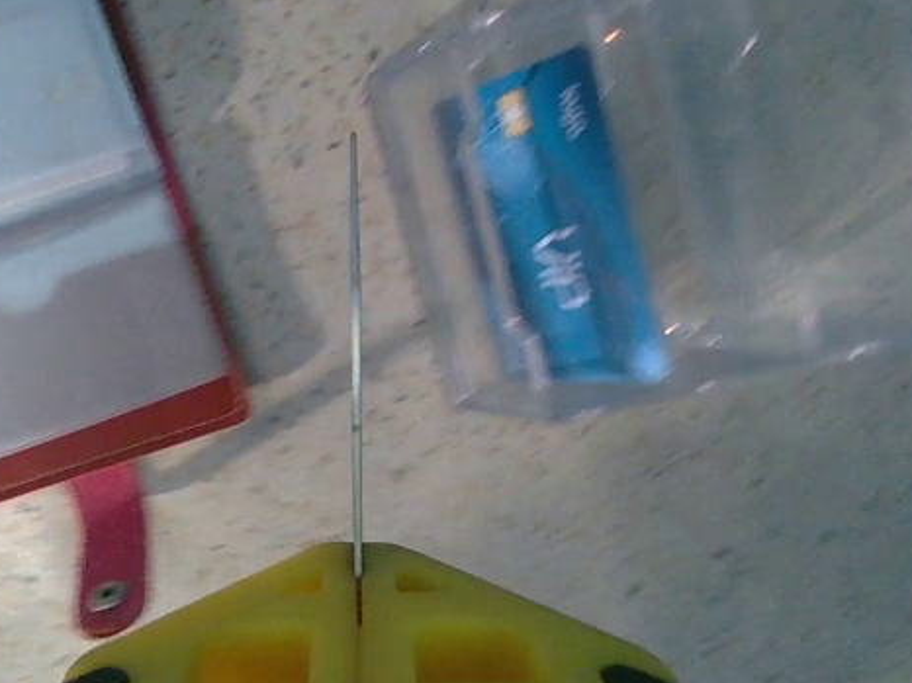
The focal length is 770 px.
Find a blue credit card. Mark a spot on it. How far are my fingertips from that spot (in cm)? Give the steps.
Where the fingertips would meet: at (360, 584), depth ≈ 9.3 cm
Blue credit card: at (545, 145), depth ≈ 19.4 cm
Ahead = object depth - fingertip depth = 19.4 - 9.3 = 10.1 cm
Right of the fingertips ≈ 4.8 cm
Down from the fingertips ≈ -7.4 cm
Distance = sqrt(ahead^2 + right^2 + down^2) = sqrt(10.1^2 + 4.8^2 + (-7.4)^2) = 13.4 cm
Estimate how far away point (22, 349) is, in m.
0.221
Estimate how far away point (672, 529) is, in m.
0.248
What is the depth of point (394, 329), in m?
0.237
